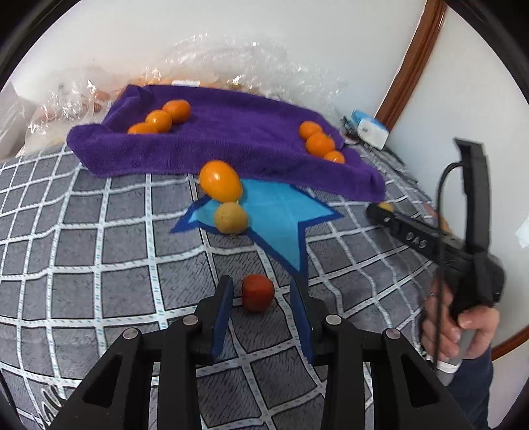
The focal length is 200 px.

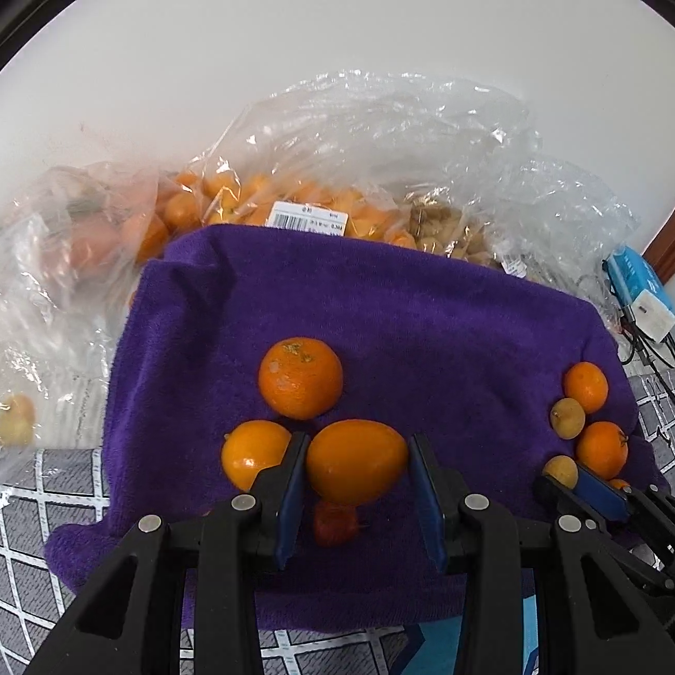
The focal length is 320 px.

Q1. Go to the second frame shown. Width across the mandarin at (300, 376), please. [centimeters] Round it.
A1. I'd put it at 4 cm.

